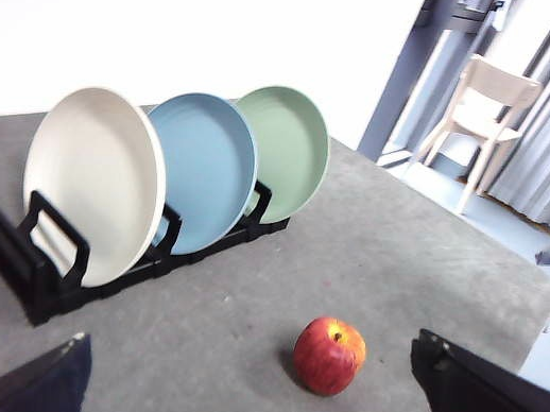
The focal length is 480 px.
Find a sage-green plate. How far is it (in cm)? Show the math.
Pixel: (282, 150)
Edge pixels: (275, 86), (300, 207)
Size in the image = √((300 - 275)² + (207 - 86)²) = 124 px
Physical size ≈ 18.1 cm
Distance = focal length · physical size / size in the image = 480 · 18.1 / 124 = 70.1 cm
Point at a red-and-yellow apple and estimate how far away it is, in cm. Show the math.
Pixel: (329, 355)
Edge pixels: (306, 386), (349, 324)
Size in the image = √((349 - 306)² + (386 - 324)²) = 75 px
Physical size ≈ 7.8 cm
Distance = focal length · physical size / size in the image = 480 · 7.8 / 75 = 49.9 cm
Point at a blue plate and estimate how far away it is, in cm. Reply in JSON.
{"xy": [205, 170], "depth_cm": 58.9}
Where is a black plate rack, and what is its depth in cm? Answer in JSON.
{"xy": [23, 273], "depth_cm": 46.5}
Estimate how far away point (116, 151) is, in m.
0.51
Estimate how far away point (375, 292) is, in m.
0.68
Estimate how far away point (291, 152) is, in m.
0.70
